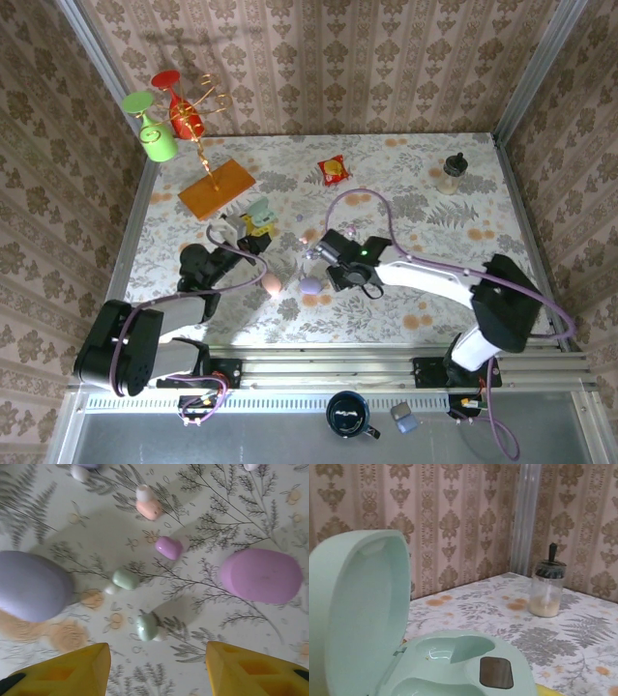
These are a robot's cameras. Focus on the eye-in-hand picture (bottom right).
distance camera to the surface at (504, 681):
2.9 inches
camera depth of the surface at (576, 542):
32.8 inches
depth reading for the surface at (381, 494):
22.9 inches
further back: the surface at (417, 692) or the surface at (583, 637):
The surface at (583, 637)
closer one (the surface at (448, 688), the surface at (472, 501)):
The surface at (448, 688)
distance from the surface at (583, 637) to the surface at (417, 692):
21.6 inches
